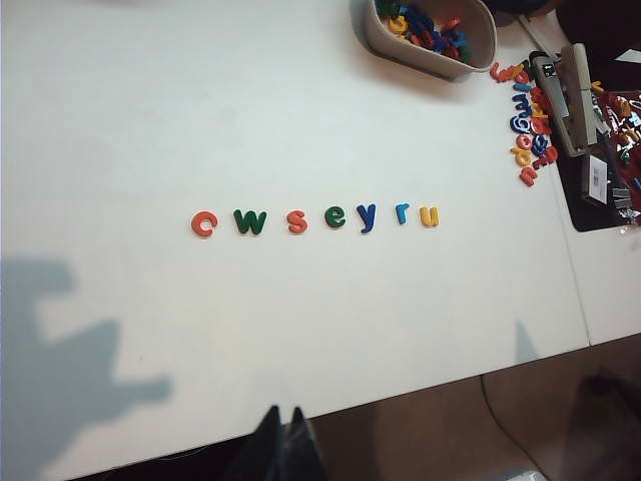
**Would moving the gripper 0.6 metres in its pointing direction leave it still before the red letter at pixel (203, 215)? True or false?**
False.

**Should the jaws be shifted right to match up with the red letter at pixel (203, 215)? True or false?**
False.

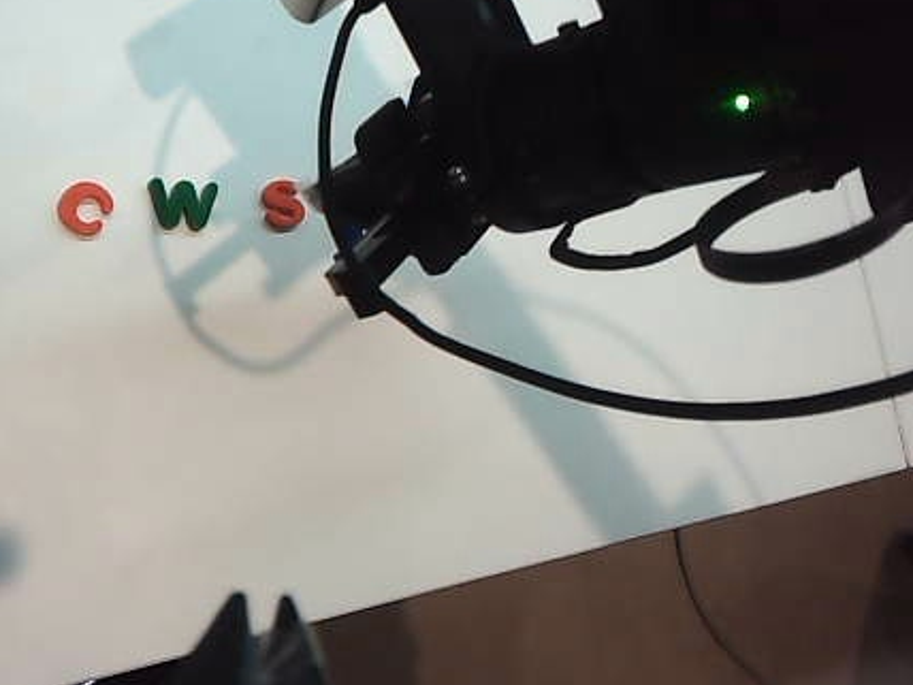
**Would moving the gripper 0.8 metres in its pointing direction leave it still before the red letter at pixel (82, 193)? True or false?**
False.

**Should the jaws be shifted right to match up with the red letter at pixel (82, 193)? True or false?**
False.

